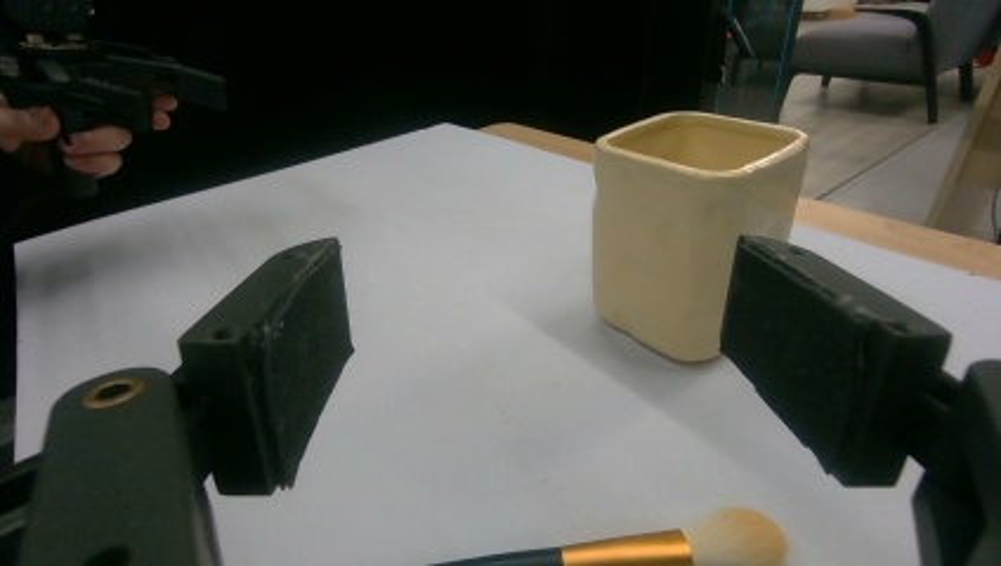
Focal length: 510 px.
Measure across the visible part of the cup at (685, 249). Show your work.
Physical size ≈ 13.8 cm
Endpoints: (668, 358), (707, 113)
Size in the image = sqrt((707 - 668)^2 + (358 - 113)^2) = 248 px
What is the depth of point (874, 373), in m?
0.063
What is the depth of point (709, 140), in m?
0.288
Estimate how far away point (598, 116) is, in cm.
151.7
